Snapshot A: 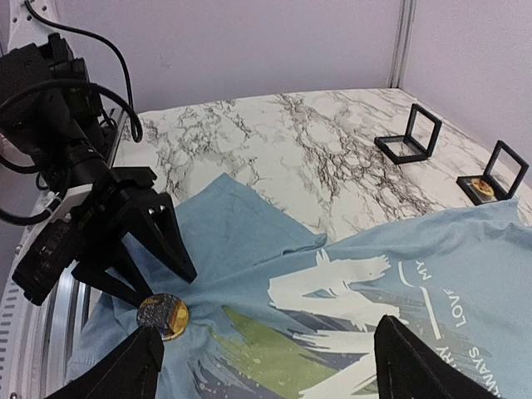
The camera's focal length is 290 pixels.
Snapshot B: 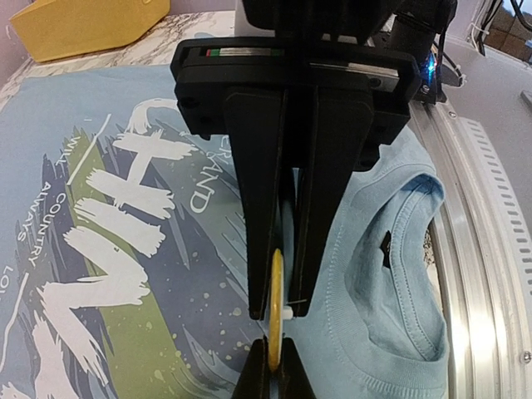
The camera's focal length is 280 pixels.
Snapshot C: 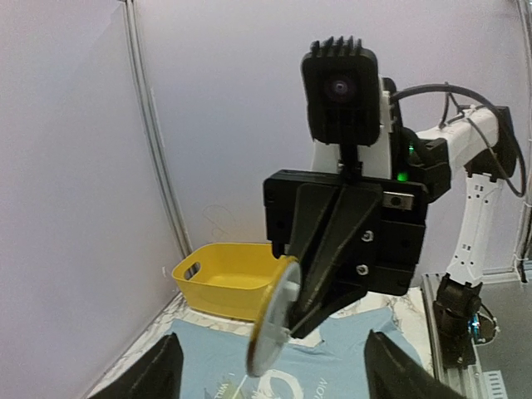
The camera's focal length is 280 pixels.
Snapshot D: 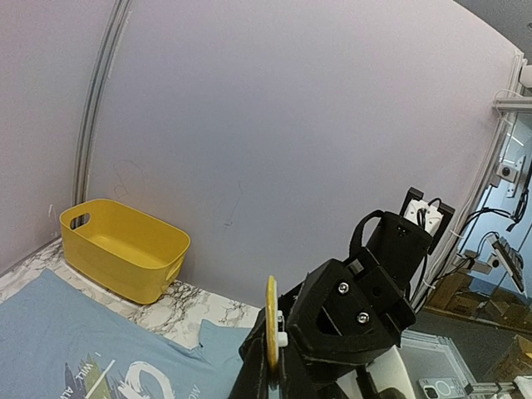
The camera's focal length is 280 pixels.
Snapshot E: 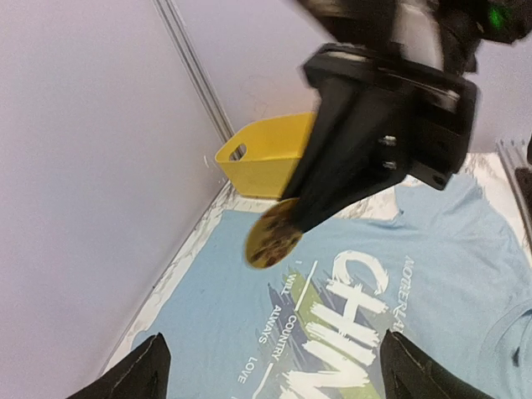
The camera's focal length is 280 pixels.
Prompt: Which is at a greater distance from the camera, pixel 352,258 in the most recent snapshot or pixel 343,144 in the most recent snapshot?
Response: Pixel 352,258 in the most recent snapshot.

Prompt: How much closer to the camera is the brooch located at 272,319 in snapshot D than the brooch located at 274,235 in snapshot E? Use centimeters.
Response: 4.9 cm.

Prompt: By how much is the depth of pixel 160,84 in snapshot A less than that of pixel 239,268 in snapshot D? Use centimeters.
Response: 12.9 cm.

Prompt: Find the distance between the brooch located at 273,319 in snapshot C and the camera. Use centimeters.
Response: ~8.5 cm.

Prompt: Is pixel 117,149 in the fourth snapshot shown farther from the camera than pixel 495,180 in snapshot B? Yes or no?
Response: Yes.

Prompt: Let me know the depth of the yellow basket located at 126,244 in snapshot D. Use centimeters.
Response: ~71.7 cm.

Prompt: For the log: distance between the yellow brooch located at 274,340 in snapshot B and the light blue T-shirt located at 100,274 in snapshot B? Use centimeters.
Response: ~15.8 cm.

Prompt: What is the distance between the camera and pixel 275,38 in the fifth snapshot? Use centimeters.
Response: ~59.0 cm.

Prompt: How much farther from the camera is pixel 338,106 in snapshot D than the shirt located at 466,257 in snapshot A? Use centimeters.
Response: 32.5 cm.

